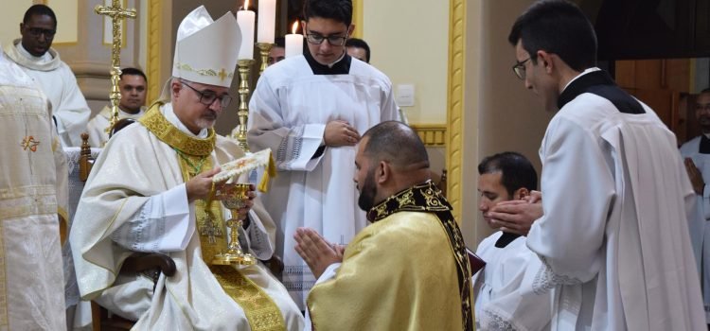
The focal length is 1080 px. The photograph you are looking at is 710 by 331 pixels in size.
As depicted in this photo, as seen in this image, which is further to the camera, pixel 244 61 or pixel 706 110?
pixel 706 110

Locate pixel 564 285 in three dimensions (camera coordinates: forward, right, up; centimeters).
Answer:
(318, 62, -35)

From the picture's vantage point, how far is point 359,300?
294cm

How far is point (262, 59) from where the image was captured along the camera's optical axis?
521cm

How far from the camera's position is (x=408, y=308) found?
9.62ft

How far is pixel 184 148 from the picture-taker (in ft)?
14.9

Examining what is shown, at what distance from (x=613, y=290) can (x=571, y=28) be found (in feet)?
2.51

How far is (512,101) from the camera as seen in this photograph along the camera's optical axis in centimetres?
735

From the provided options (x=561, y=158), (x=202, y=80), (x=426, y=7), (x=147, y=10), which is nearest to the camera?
(x=561, y=158)

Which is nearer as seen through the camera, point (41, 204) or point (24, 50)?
point (41, 204)

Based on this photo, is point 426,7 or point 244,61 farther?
point 426,7

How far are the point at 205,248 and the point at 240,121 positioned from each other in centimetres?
81

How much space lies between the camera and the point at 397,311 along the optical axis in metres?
2.92

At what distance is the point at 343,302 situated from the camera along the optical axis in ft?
9.69

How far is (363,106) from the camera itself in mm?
4820

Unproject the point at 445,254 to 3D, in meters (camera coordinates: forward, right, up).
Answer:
(3.01, 0.25, -0.25)

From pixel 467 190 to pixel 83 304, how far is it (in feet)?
9.48

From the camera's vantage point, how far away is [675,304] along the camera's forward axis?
3.04 meters

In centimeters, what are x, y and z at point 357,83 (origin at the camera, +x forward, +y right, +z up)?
(482, 1, 37)

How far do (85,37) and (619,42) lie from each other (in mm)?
4293

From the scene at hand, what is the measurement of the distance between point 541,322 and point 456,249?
876 mm

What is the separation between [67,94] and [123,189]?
3895mm

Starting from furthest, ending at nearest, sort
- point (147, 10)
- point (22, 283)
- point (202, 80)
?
point (147, 10), point (202, 80), point (22, 283)
